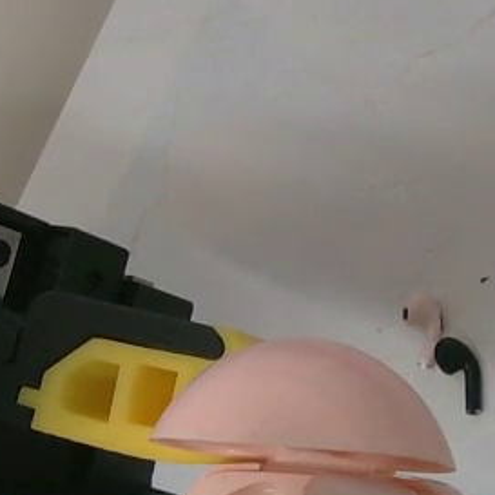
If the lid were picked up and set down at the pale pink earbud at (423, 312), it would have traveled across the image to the right.
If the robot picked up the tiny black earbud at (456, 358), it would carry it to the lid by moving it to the left in the frame.
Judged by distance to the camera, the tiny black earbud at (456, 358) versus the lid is farther.
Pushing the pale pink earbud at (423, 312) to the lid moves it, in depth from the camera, closer
